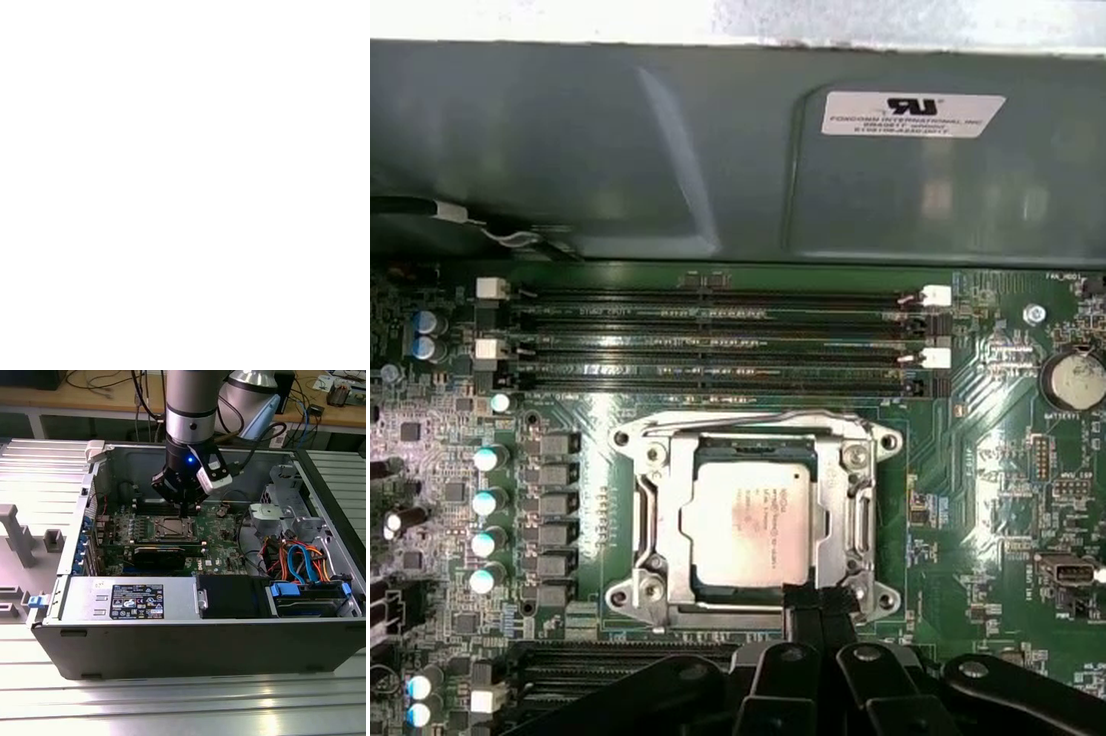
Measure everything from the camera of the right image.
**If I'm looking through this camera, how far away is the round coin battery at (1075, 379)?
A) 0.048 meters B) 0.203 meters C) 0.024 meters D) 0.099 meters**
B)

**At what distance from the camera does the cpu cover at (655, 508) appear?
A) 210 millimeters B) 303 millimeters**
A)

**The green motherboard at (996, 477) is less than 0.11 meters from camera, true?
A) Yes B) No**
B)

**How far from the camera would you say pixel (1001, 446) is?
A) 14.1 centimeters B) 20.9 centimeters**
B)

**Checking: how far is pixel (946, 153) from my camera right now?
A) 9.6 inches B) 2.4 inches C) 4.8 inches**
C)

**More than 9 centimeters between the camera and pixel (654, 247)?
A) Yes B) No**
A)

